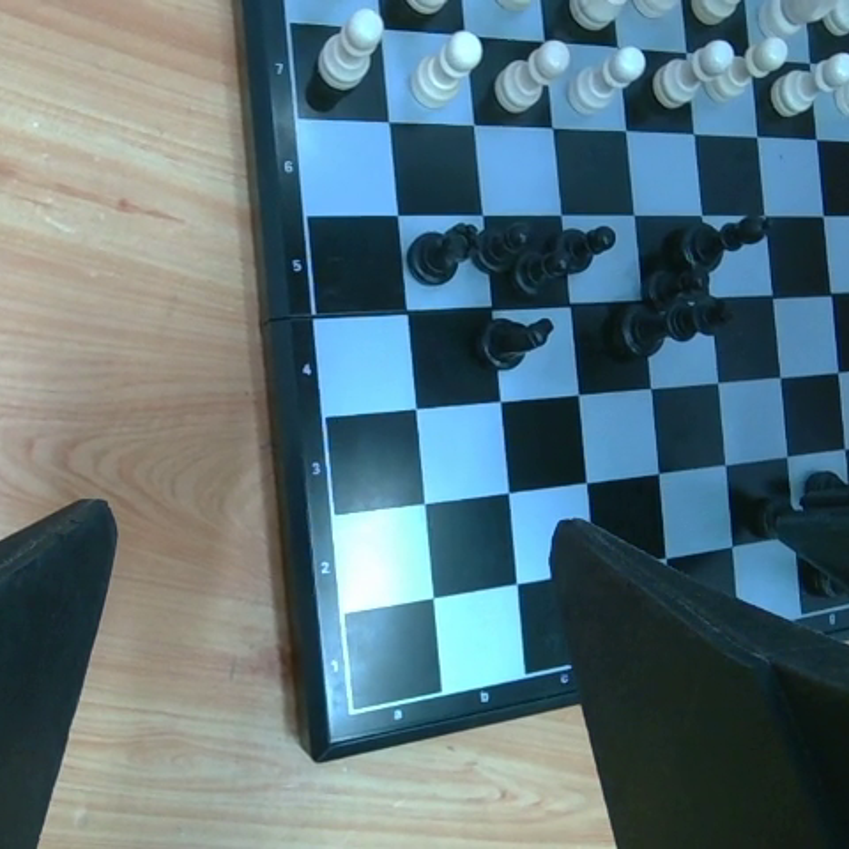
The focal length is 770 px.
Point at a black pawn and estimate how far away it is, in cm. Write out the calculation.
Position in the image: (508, 340)
Endpoints: (480, 344), (543, 344)
Apparent span = 543 - 480 = 63 px
Actual span ~ 2.1 cm
Depth = focal length * actual span / apparent span = 770 * 2.1 / 63 = 25.7 cm
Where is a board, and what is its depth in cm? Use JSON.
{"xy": [446, 455], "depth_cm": 25.7}
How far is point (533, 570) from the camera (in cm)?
26.5
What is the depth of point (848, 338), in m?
0.312
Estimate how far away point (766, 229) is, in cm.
29.8
